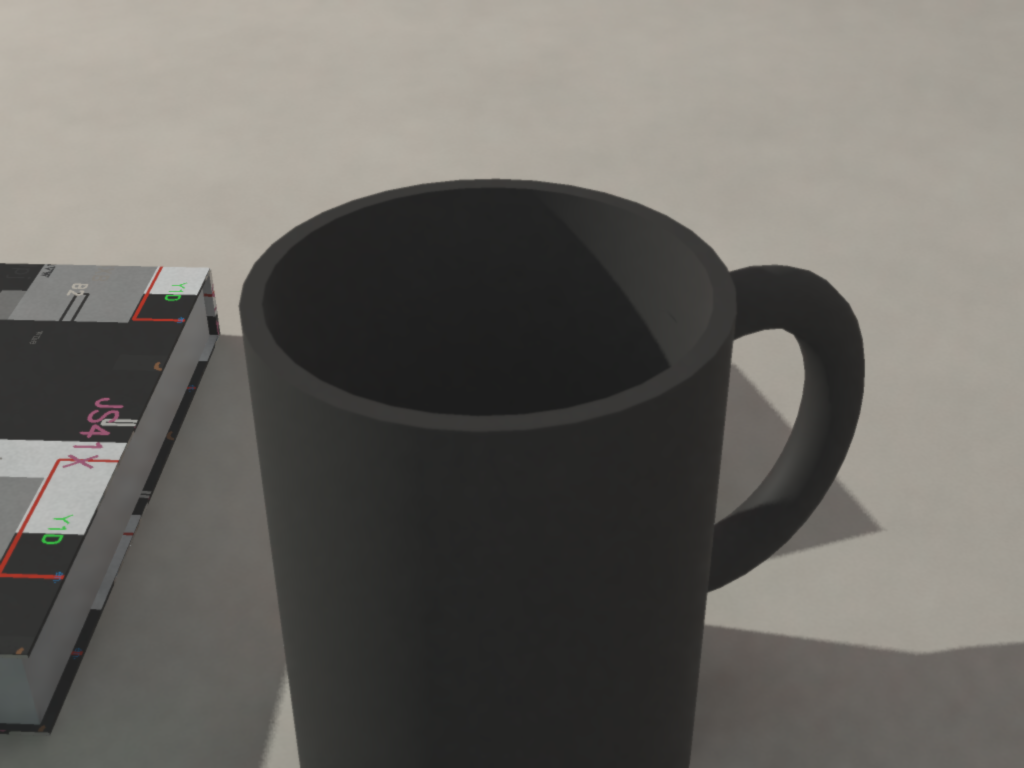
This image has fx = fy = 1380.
Q: How far is the point at x=630, y=76 from me, looking through this camera?
A: The point at x=630, y=76 sits about 18.6 inches away.
Q: How far is the mug near x=524, y=521 from me, looking through this camera?
A: The mug near x=524, y=521 sits about 6.4 inches away.
Q: How far is the point at x=266, y=593 from me, looking through this camera?
A: The point at x=266, y=593 sits about 10.2 inches away.
Q: How far is the point at x=18, y=493 from me, looking through this camera?
A: The point at x=18, y=493 sits about 10.0 inches away.
Q: How far is the point at x=792, y=565 from me, looking through this camera?
A: The point at x=792, y=565 sits about 10.5 inches away.
Q: How far is the point at x=344, y=283 from me, looking through this camera?
A: The point at x=344, y=283 sits about 8.1 inches away.
Q: From where this photo was taken, how far away is the point at x=516, y=759?
A: About 7.4 inches from the camera.
